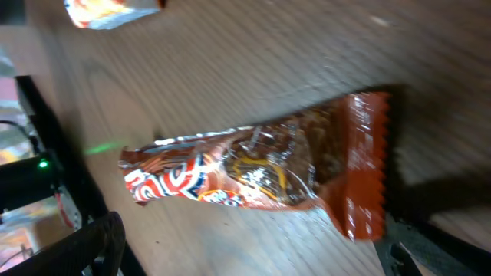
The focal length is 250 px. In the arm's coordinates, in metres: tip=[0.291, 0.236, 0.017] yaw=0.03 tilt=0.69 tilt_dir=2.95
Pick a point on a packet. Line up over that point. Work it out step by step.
Packet: pixel (299, 162)
Spot straight below the gripper: (264, 212)
Offset right in the image ≈ 0.014 m
Offset up in the image ≈ 0.026 m
Image right, in the arm's axes = (cos(yaw), sin(yaw)) = (cos(0.03), sin(0.03)) = (1.000, 0.030)
Image up, in the arm's axes = (-sin(yaw), cos(yaw)) = (-0.030, 1.000)
Move = offset right × image right + offset up × image up = 0.014 × (1.000, 0.030) + 0.026 × (-0.030, 1.000) = (0.013, 0.026) m
New position = tip + move = (0.291, 0.236) + (0.013, 0.026) = (0.304, 0.262) m
Length of the move = √(0.013² + 0.026²) = 0.029 m
Lined up to begin with (within 0.02 m)? 0.029 ≥ 0.02, so no
